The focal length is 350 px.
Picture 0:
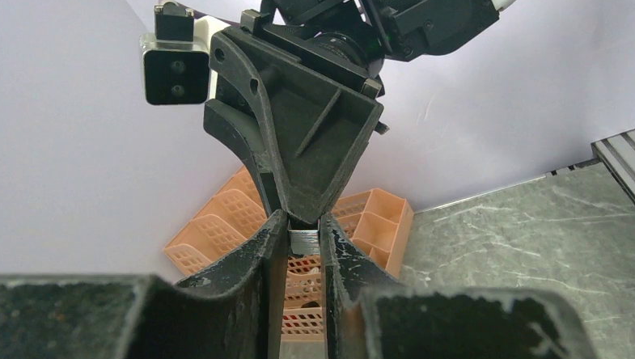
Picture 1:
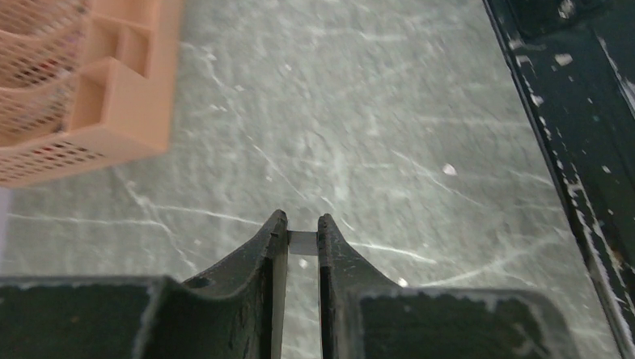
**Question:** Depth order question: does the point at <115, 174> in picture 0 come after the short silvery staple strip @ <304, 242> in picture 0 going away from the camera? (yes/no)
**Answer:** yes

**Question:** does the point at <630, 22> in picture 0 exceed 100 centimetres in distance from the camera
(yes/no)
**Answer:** no

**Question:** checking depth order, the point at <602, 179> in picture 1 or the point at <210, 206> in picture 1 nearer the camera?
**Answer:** the point at <602, 179> in picture 1

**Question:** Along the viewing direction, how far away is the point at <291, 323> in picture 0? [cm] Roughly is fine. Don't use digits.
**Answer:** sixty-three centimetres

